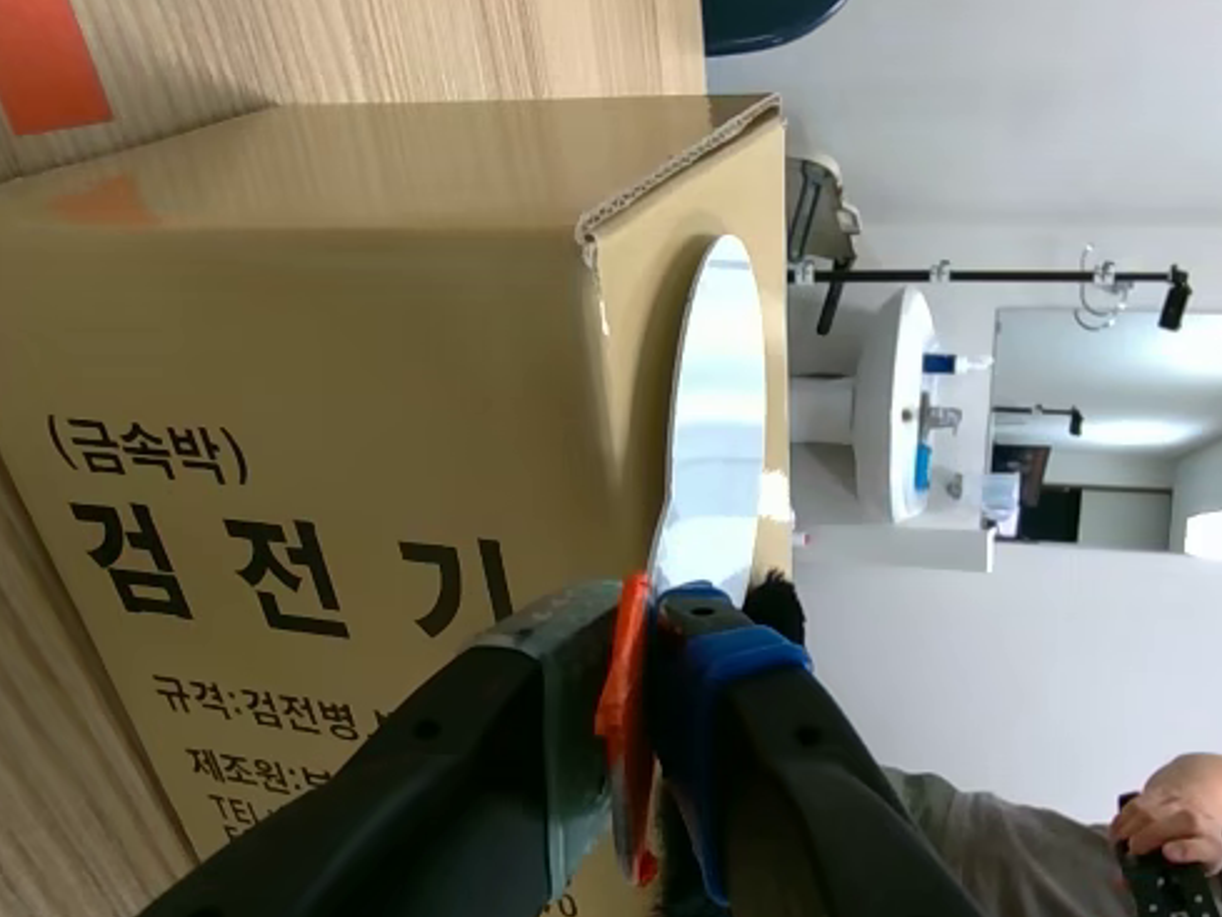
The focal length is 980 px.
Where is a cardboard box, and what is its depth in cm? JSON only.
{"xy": [318, 371], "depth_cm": 11.9}
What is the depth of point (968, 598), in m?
2.434
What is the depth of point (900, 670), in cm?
248.5
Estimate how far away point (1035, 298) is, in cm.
235.0
